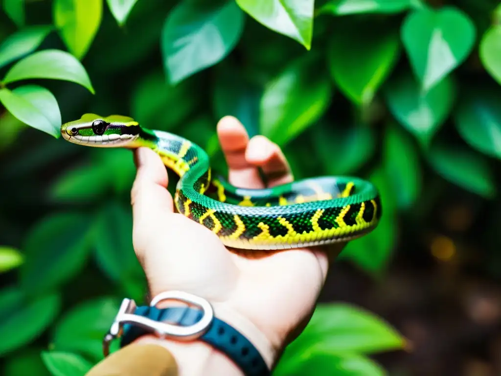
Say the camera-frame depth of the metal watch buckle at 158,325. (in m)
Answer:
0.305
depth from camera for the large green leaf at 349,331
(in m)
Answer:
0.439
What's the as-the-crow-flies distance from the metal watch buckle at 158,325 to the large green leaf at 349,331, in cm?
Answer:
17.4
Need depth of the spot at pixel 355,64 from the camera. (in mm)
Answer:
416
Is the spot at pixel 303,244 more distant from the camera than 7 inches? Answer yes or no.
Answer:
yes
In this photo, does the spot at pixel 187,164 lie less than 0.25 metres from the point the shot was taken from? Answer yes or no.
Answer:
no
